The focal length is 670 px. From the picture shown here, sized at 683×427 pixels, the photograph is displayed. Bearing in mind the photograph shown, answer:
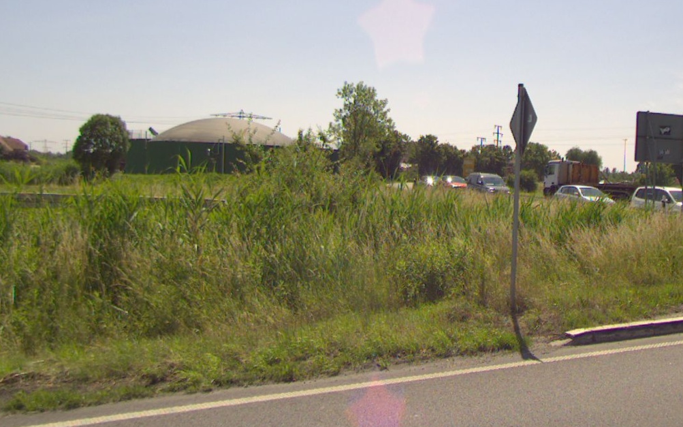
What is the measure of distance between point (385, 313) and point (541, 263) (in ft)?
15.2

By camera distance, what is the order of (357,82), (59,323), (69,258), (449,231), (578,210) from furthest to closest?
(357,82) > (578,210) > (449,231) > (69,258) > (59,323)

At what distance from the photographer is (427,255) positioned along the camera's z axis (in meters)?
9.81

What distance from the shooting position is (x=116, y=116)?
256 feet

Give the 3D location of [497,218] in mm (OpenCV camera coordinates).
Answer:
(2449, 79, 10321)

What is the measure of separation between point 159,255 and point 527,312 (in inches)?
176

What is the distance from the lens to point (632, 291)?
865cm

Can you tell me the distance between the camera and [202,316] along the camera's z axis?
7767 mm

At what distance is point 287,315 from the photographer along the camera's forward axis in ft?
26.2

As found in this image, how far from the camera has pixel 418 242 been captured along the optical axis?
9.97 metres

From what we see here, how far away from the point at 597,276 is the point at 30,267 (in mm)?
8084

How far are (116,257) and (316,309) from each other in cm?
239

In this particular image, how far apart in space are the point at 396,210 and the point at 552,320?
4.40 metres

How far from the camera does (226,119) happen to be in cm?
1849

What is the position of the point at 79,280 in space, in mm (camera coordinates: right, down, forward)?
(-2933, 729, 7951)

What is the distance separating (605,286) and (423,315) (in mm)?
3012

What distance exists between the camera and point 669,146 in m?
21.8

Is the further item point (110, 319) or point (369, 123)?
point (369, 123)

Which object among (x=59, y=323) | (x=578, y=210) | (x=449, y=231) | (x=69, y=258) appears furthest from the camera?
(x=578, y=210)

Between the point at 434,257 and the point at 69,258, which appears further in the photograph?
the point at 434,257

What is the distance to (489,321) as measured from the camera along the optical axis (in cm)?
735

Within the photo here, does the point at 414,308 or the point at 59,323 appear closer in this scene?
the point at 59,323

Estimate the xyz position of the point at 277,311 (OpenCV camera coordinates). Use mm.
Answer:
(-746, 1119, 8137)
